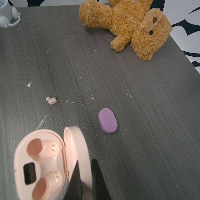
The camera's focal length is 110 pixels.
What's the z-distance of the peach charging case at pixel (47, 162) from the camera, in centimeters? 9.2
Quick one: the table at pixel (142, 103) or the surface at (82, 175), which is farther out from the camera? table at pixel (142, 103)
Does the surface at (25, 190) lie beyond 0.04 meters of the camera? Yes.
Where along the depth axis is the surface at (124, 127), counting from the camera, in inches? 12.4
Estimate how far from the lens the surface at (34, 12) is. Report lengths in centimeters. 40.0
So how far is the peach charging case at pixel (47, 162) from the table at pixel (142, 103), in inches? 12.7
